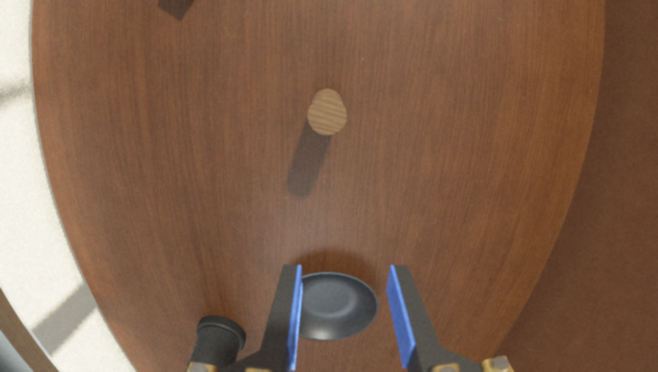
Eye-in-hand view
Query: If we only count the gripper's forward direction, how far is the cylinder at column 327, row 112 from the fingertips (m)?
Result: approx. 0.161m
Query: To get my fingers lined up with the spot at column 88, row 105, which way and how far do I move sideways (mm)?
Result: 334mm left
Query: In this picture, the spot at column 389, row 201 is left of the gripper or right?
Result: right
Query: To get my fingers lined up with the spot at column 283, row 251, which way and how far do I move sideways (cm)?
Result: 6.7cm left
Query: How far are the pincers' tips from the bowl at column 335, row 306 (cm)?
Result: approx. 35.9cm
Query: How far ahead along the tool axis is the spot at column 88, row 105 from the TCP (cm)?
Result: approx. 24.2cm
